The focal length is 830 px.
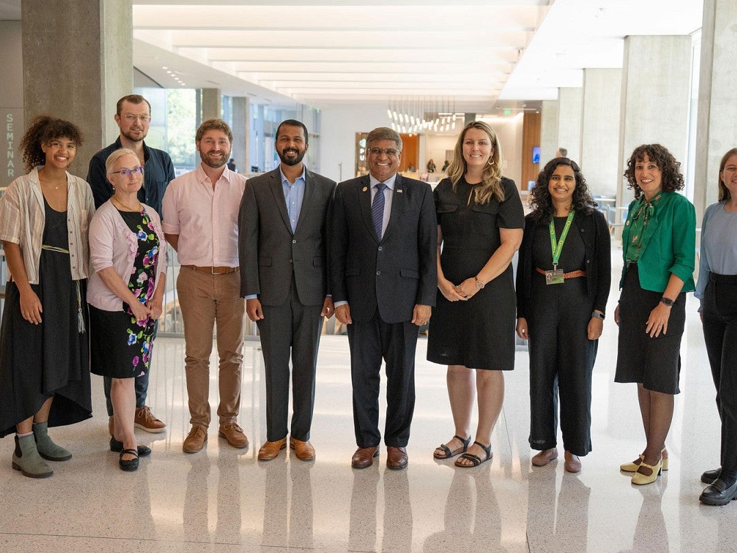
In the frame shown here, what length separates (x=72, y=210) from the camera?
4053 mm

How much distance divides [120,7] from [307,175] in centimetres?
441

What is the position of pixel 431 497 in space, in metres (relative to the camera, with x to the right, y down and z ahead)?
(0.30, 1.04, 3.92)

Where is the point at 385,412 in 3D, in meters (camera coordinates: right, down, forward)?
(0.11, 0.82, 5.01)

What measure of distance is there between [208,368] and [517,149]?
35650 mm

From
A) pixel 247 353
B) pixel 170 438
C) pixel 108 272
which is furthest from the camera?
pixel 247 353

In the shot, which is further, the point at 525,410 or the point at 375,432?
the point at 525,410

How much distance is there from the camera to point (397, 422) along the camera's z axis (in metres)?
4.30

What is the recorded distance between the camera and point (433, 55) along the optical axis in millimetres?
19853

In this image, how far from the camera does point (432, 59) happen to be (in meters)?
20.4

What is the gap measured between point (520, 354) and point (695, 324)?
2.96m

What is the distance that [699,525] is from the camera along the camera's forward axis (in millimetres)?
3631

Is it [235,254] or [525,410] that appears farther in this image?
[525,410]

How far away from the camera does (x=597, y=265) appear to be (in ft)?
13.5

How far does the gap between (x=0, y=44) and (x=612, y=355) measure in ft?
47.7

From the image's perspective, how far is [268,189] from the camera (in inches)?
165

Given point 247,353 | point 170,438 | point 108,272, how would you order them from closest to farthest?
point 108,272 < point 170,438 < point 247,353

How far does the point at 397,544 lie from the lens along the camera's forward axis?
341 centimetres

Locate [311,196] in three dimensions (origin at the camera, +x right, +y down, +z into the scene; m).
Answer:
(-0.29, -0.41, 4.19)

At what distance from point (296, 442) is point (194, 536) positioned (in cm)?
106

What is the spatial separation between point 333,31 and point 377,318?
1287cm

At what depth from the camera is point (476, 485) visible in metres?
4.08
